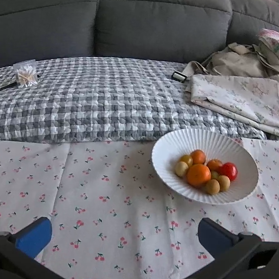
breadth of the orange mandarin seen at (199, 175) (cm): 4.4
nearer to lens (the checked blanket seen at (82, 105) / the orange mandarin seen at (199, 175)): orange mandarin
